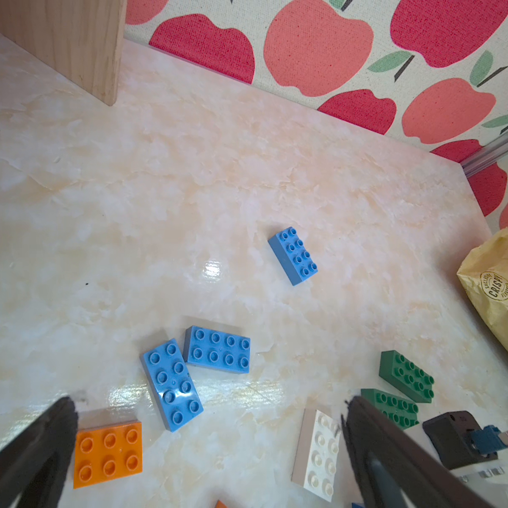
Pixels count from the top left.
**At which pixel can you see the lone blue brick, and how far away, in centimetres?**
(293, 255), 35.5 cm

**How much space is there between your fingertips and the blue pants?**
Not in view

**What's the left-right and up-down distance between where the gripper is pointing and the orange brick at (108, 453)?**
Left 8.0 cm, down 13.7 cm

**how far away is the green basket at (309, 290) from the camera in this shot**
No green basket in this image

